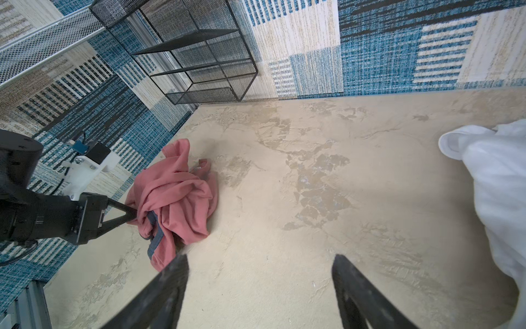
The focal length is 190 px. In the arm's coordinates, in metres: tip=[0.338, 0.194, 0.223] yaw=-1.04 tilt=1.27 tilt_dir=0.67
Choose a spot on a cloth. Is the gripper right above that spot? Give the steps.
Cloth: pixel (168, 191)
Spot straight below the gripper: (323, 320)
Error right in the picture ≈ -0.223 m
Error up in the picture ≈ 0.176 m
Picture right, in the arm's axes = (cos(yaw), sin(yaw)) = (cos(-1.04), sin(-1.04)) = (0.506, -0.862)
Picture up, in the arm's axes = (-sin(yaw), cos(yaw)) = (0.862, 0.506)
Move = error right × picture right + error up × picture up = -0.223 × (0.506, -0.862) + 0.176 × (0.862, 0.506) = (0.039, 0.281) m
Goal = tip + move = (0.338, 0.194) + (0.039, 0.281) = (0.377, 0.475) m
Distance to move = √(0.039² + 0.281²) = 0.284 m
Lined up (within 0.02 m)? 0.284 ≥ 0.02, so no
